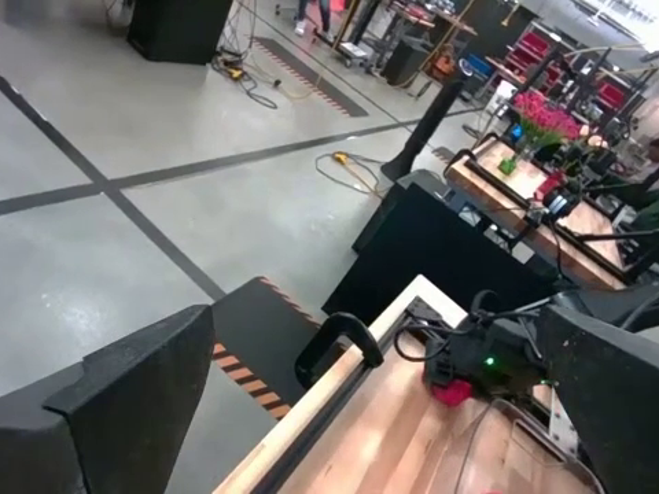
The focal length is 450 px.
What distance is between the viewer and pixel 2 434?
49 mm

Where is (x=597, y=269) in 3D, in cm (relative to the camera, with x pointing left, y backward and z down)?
(-94.5, -153.3, 8.0)

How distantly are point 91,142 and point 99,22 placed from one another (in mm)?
1545

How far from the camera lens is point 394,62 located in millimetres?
5713

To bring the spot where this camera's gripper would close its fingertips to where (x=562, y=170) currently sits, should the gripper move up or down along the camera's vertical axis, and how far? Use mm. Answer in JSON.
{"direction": "up", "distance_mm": 315}

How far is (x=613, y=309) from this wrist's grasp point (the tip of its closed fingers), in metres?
0.48

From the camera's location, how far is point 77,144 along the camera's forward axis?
2067mm

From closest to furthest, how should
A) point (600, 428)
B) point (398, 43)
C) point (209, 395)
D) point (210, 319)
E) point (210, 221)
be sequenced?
point (600, 428)
point (210, 319)
point (209, 395)
point (210, 221)
point (398, 43)

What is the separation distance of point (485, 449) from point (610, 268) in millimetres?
1236

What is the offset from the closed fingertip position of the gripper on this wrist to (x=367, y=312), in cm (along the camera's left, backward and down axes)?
(-15.6, -187.7, 27.2)

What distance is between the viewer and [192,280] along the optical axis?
178.1 cm

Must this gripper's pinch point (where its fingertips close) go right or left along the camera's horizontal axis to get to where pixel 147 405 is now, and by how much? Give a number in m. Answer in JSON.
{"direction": "left", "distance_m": 0.044}

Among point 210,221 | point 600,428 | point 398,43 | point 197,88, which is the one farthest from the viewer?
point 398,43

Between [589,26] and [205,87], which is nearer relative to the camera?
[205,87]

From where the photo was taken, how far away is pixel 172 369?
8.6cm

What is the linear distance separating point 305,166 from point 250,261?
117.0 cm

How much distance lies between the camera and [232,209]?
89.68 inches

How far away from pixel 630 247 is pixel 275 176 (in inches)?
74.22

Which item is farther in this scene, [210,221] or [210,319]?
[210,221]

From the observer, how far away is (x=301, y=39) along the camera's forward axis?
540.3 cm

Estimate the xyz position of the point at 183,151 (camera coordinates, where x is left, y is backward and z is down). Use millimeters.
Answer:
(800, -2457, -522)

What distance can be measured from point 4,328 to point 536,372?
141.3 centimetres

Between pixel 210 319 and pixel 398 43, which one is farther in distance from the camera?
pixel 398 43

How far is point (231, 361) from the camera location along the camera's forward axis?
155.6cm

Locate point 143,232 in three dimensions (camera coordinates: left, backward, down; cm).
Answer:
(76.7, -185.0, -5.9)

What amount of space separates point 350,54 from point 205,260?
451.5cm

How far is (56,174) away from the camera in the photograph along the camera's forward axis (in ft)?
6.08
